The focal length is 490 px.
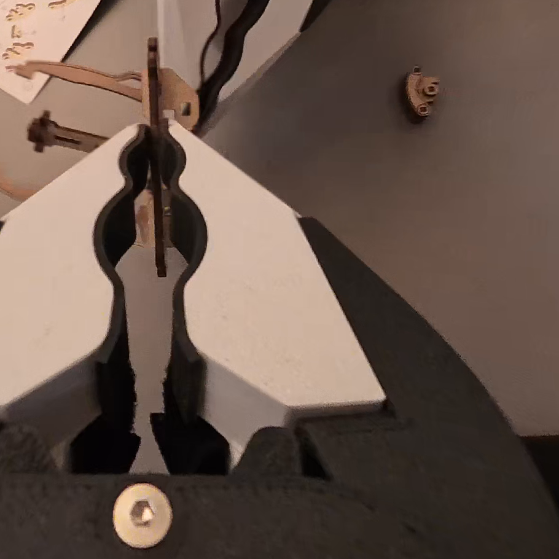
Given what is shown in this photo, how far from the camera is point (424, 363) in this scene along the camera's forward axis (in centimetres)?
8.0

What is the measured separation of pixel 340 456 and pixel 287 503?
1.1 centimetres

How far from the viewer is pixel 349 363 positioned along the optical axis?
0.078 m

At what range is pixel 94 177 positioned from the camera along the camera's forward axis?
3.89 inches

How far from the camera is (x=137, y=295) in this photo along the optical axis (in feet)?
0.876

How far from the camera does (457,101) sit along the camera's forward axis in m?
0.301

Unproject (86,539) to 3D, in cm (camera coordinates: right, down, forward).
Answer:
(-2.0, 2.5, 5.2)

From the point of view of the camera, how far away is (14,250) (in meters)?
0.081

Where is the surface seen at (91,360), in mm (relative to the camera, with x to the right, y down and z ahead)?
(-27, 11, 70)

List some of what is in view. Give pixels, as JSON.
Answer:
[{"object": "worktop", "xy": [398, 283]}]

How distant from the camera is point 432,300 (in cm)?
29.0

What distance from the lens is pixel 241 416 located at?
7.4 centimetres
